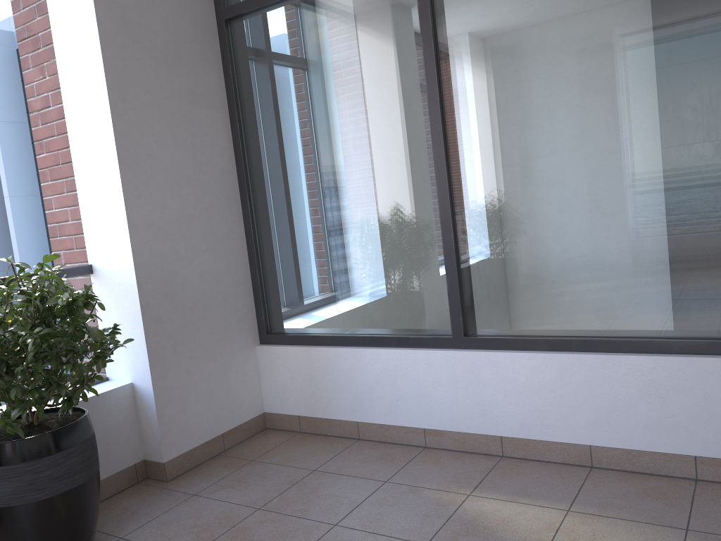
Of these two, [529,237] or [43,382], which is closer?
[43,382]

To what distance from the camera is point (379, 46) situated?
119 inches

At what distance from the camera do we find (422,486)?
2707 millimetres

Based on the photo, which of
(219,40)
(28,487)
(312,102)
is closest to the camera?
(28,487)

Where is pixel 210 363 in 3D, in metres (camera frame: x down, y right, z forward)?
(0.50, -0.81, 3.35)

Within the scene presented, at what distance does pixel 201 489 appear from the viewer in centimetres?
295

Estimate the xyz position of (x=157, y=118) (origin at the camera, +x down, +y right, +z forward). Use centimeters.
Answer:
(-76, -102, 313)

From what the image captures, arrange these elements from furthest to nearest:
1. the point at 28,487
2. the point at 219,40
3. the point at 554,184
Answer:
the point at 219,40, the point at 554,184, the point at 28,487

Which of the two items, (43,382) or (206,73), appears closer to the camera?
(43,382)

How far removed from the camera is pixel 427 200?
3.00 m

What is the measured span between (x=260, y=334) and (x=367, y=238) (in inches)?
37.1

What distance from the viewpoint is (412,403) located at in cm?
314

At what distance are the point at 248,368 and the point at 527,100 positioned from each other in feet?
6.85

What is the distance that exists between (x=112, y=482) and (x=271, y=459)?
764 mm

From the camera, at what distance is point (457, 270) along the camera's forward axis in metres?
2.95

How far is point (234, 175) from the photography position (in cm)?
357

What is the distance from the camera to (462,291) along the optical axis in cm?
297

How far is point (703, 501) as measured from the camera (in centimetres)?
231

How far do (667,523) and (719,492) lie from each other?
329 millimetres

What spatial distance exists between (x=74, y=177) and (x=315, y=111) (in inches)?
49.4

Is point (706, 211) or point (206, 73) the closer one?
point (706, 211)

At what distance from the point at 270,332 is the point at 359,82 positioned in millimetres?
1500

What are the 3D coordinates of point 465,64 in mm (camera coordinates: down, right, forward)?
(-924, 472, 2802)
